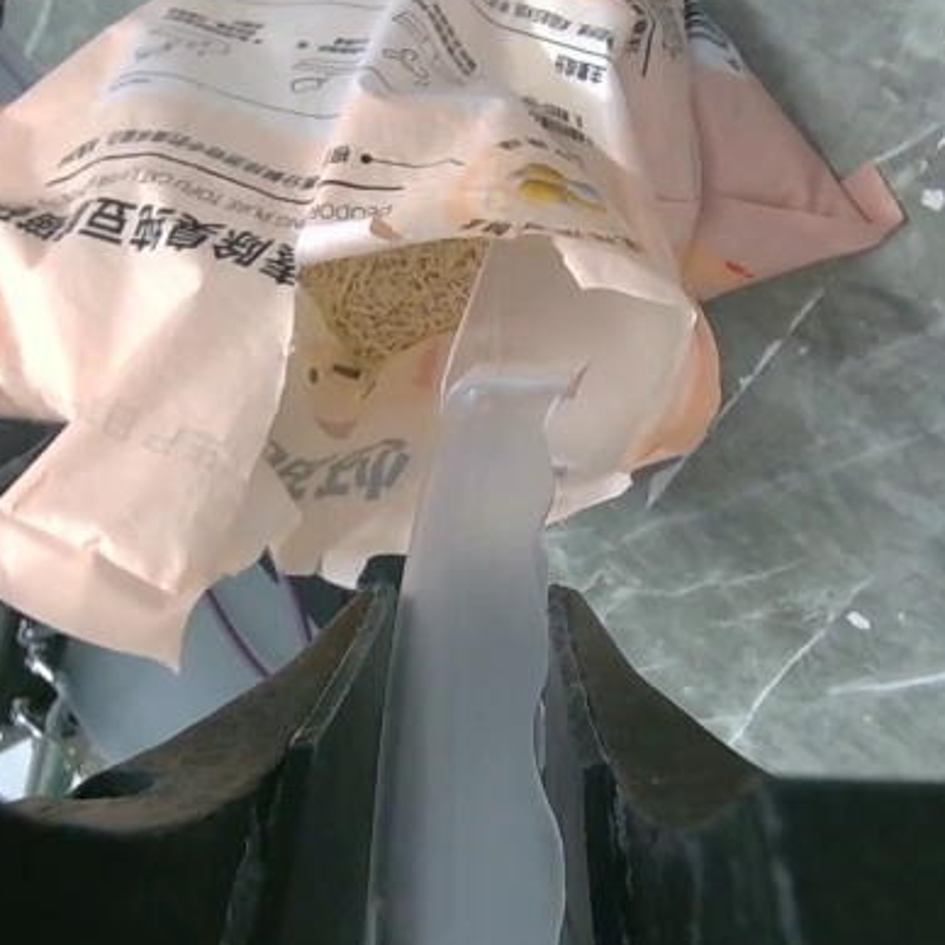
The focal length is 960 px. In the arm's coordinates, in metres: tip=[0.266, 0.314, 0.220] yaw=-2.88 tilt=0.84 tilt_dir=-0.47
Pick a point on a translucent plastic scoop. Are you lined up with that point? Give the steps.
Translucent plastic scoop: at (466, 875)
Where the gripper would land if lowered vertically: (916, 368)
Gap right in the picture ≈ 0.025 m, after correcting for the viewing angle (in raw pixels, the point is left of the landing spot)
Gap up in the picture ≈ -0.018 m
Picture right, in the arm's axes = (cos(yaw), sin(yaw)) = (cos(-2.88), sin(-2.88)) = (-0.966, -0.259)
Picture up, in the arm's axes = (-sin(yaw), cos(yaw)) = (0.259, -0.966)
Move = gap right × picture right + gap up × picture up = 0.025 × (-0.966, -0.259) + (-0.018) × (0.259, -0.966) = (-0.029, 0.011) m
Goal = tip + move = (0.266, 0.314) + (-0.029, 0.011) = (0.237, 0.325) m
Length of the move = √((-0.029)² + 0.011²) = 0.031 m
Lined up (within 0.02 m)? 0.031 ≥ 0.02, so no
